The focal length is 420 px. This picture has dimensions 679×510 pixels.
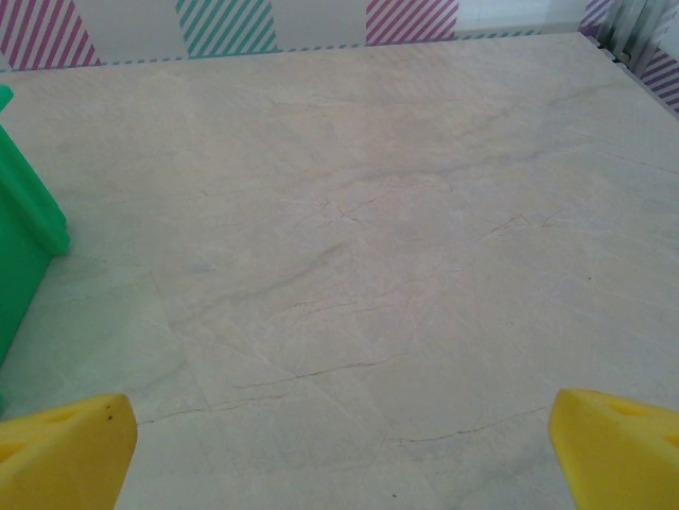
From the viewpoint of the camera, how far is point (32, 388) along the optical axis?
0.578 ft

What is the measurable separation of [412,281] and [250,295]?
8.0 centimetres

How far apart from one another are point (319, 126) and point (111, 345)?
0.642 ft

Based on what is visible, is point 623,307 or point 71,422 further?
point 623,307

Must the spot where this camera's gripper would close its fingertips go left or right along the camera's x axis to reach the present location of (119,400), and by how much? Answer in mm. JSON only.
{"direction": "left", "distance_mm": 47}

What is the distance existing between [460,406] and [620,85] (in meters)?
0.305

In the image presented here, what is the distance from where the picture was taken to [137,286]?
0.210 m

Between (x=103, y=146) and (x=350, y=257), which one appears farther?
(x=103, y=146)

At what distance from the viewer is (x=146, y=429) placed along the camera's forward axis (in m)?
0.163

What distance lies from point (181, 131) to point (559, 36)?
0.350 meters

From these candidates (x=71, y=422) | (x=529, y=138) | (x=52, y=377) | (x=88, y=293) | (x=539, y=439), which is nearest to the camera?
(x=71, y=422)

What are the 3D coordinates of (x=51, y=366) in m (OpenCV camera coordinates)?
(-0.125, 0.048, 0.183)

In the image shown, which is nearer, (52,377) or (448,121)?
(52,377)

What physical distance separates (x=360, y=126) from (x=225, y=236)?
0.430 ft

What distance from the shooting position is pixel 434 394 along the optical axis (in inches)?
6.62

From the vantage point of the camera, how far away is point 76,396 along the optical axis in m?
0.173

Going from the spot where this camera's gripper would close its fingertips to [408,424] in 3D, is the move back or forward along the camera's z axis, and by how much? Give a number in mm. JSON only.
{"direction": "forward", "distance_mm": 68}

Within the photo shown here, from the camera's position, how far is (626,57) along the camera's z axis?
1.333ft

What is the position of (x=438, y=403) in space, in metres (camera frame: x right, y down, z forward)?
(0.042, 0.058, 0.166)

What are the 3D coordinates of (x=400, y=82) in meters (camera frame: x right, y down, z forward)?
(0.054, -0.141, 0.338)

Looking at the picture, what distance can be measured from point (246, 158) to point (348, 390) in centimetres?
17.2

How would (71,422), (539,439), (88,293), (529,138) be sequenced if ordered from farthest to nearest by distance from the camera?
1. (529,138)
2. (88,293)
3. (539,439)
4. (71,422)

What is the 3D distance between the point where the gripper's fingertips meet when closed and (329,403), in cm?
7.8

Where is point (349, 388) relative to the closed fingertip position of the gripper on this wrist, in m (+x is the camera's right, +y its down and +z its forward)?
(0.005, 0.019, 0.078)

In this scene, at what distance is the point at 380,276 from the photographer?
0.683 ft

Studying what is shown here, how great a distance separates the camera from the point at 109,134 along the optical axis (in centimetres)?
30.5

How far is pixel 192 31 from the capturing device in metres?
0.389
